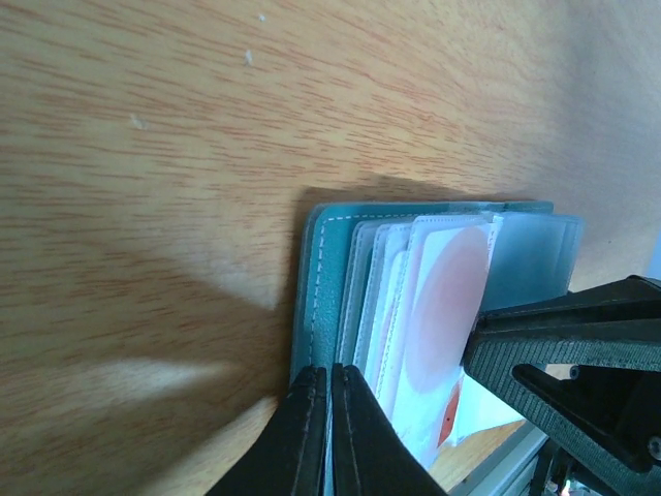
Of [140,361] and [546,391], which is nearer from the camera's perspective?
[140,361]

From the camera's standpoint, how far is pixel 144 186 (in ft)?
0.214

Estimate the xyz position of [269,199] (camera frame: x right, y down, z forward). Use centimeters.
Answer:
(-1.2, -0.9, 8.3)

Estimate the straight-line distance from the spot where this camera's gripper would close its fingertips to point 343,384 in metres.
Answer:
0.014

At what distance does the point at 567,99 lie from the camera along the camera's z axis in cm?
18.7

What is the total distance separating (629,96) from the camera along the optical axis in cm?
26.3

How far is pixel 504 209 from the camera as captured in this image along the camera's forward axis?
16.2cm

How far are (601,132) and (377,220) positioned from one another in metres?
0.215

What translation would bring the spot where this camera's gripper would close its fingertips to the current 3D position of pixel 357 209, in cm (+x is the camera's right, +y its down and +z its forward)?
(0.7, -4.2, 0.1)

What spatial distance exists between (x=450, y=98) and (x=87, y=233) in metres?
0.103

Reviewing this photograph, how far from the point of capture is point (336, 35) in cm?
8.5

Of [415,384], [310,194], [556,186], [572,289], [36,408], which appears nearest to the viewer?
[36,408]

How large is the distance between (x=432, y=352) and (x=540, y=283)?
77mm

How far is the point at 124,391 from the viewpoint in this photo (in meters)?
0.072

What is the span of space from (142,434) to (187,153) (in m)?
0.053

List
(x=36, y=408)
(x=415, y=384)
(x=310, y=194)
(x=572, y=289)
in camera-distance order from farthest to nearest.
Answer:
(x=572, y=289), (x=415, y=384), (x=310, y=194), (x=36, y=408)

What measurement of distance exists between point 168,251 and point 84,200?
0.016 m

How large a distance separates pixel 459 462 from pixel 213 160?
0.678 ft

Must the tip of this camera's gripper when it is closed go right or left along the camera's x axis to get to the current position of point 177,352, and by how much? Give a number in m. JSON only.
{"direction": "left", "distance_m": 0.029}

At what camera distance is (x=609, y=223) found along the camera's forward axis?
0.318m

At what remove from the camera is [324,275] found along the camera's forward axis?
0.306ft

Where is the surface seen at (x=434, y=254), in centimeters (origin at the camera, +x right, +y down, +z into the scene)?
(3.0, 0.3, 11.2)

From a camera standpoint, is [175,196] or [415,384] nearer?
[175,196]

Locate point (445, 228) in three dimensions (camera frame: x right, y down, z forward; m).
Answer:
(0.033, -0.004, 0.113)

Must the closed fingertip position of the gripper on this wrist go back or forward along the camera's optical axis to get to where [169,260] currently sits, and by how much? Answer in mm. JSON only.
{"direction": "back", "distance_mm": 24}

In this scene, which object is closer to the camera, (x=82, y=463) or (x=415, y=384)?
(x=82, y=463)

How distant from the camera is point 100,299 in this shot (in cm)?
6.5
